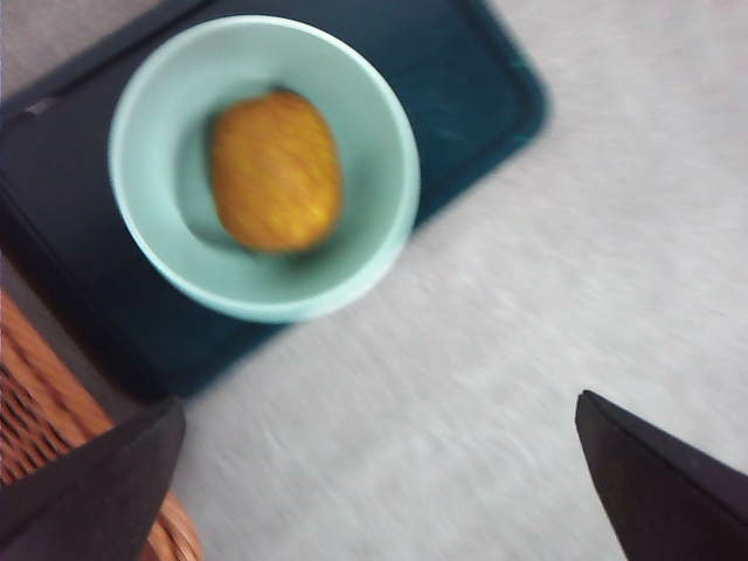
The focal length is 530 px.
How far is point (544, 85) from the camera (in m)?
0.30
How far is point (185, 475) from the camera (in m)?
0.27
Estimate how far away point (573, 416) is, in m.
0.30
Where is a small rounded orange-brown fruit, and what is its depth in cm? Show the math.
Location: (276, 173)
Opposite edges: (260, 96), (291, 252)
Size in the image = sqrt((291 - 260)^2 + (252 - 96)^2) = 159 px
True size ≈ 7.3 cm
Distance from the camera = focal length * true size / size in the image = 530 * 7.3 / 159 = 24.3 cm
